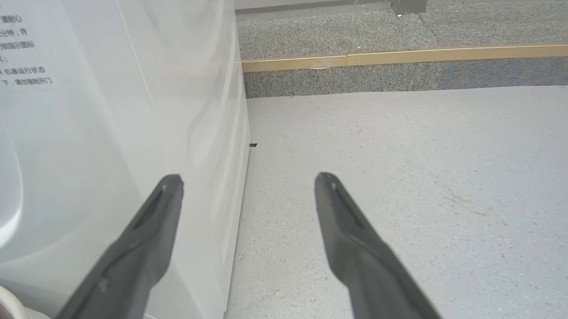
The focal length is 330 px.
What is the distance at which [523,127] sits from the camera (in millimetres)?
799

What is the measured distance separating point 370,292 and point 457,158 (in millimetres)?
744

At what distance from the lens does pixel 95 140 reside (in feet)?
0.636

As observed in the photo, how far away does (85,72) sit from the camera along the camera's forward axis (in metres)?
0.164

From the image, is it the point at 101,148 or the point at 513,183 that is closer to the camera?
the point at 101,148

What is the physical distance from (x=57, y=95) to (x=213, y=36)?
27.8cm

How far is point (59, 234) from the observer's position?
0.267 meters

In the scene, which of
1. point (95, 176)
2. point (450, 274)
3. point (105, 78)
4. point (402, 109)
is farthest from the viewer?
point (402, 109)

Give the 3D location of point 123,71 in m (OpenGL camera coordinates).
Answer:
(-0.101, 0.055, -0.195)

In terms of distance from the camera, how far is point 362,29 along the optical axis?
94.6cm

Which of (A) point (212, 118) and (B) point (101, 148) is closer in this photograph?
(B) point (101, 148)

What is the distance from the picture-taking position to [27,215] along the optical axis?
0.827ft

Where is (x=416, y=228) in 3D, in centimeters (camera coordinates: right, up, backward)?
(22.9, -11.9, -61.6)

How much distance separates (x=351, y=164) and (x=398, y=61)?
32.4 cm

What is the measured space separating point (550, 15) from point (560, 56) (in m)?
0.189

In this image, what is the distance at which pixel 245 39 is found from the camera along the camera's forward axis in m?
0.934

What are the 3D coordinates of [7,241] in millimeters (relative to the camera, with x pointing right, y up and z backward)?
(-254, -77, -282)

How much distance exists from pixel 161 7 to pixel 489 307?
0.578 metres

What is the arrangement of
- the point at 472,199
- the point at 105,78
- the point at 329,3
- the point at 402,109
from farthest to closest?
the point at 329,3
the point at 402,109
the point at 472,199
the point at 105,78

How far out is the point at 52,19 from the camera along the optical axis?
14.3cm

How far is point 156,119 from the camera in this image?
0.245 meters

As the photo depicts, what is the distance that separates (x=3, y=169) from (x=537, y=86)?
1.127 meters
